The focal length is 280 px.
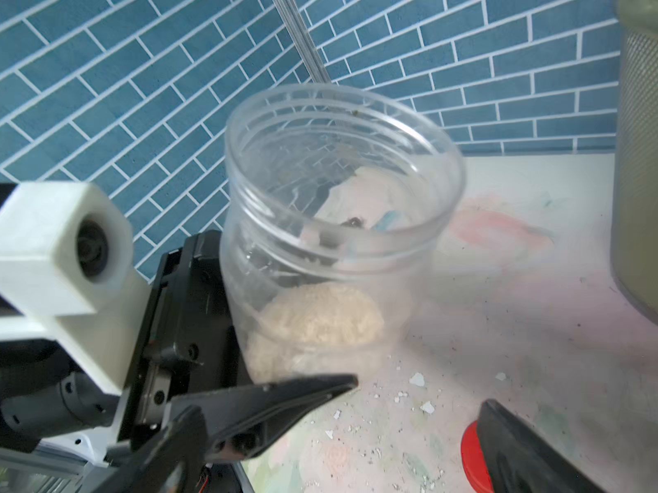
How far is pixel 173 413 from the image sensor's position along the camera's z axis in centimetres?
10.4

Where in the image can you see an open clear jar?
[332,204]

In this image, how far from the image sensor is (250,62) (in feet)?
2.193

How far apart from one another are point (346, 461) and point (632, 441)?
0.963ft

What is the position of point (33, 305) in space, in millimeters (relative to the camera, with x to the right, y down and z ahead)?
(-84, 16, 80)

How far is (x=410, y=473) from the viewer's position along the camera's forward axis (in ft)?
1.018

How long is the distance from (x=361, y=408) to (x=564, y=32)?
0.600m

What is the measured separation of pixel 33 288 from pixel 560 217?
56.1 cm

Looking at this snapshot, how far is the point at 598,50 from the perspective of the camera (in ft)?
1.337

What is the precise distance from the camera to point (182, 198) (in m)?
0.640

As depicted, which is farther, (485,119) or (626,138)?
(485,119)

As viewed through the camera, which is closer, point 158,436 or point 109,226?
point 158,436

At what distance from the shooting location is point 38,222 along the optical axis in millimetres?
77

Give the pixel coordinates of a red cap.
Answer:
(472,457)

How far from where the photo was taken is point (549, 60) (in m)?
0.453

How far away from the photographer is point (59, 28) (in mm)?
479

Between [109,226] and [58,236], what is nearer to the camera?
[58,236]

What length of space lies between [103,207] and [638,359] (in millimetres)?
451

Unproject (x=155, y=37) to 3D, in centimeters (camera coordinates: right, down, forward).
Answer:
(-33.5, -37.6, 55.5)
